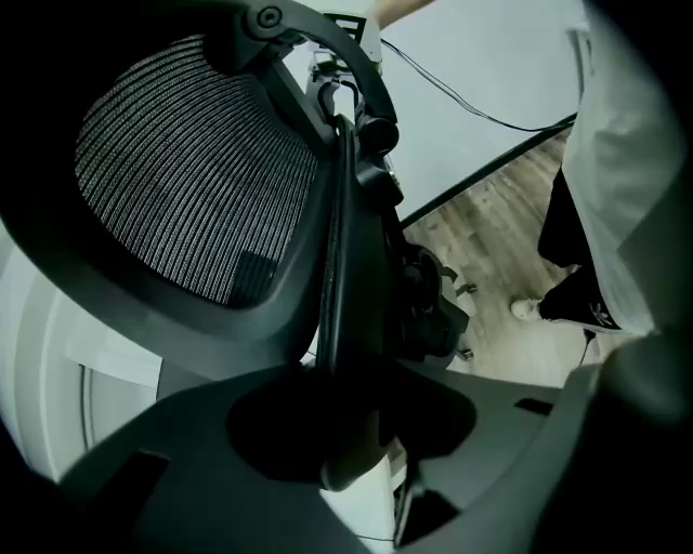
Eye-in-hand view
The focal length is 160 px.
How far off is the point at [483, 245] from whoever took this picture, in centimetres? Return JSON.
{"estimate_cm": 77.2}
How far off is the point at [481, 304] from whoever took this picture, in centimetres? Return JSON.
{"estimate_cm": 72.5}
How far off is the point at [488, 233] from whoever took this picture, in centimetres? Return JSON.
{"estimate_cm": 75.7}
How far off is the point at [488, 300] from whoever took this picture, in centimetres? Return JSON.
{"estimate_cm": 70.1}
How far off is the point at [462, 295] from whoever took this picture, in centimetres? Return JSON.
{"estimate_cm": 81.2}
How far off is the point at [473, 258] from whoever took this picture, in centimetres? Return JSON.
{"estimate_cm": 80.6}
